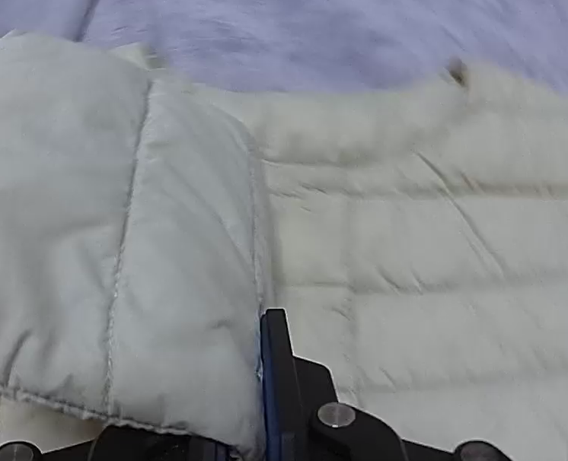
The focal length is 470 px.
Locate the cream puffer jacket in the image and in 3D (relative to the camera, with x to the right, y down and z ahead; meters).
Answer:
[483, 297], at (0.089, 0.030, 0.193)

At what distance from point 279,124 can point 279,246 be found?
0.234 ft

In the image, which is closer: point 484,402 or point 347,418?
point 347,418

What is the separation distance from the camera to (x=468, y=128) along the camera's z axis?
225 mm

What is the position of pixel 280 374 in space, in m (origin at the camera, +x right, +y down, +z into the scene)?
(0.000, 0.029, 0.089)

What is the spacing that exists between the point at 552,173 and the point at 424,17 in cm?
16.6

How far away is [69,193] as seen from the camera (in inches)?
3.61

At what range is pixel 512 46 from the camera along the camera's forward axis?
1.000ft

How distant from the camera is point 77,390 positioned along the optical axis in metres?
0.071

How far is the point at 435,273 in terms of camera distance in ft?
0.655

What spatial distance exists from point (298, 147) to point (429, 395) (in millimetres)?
134

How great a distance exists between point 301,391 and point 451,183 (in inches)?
6.49

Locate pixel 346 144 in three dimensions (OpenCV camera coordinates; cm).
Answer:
(3.3, -4.4, 23.5)

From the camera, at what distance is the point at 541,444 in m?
0.156

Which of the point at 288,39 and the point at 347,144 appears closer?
the point at 347,144

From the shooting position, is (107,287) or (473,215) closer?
(107,287)

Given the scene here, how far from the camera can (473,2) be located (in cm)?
33.6

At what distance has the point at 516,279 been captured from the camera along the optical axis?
19.7 cm
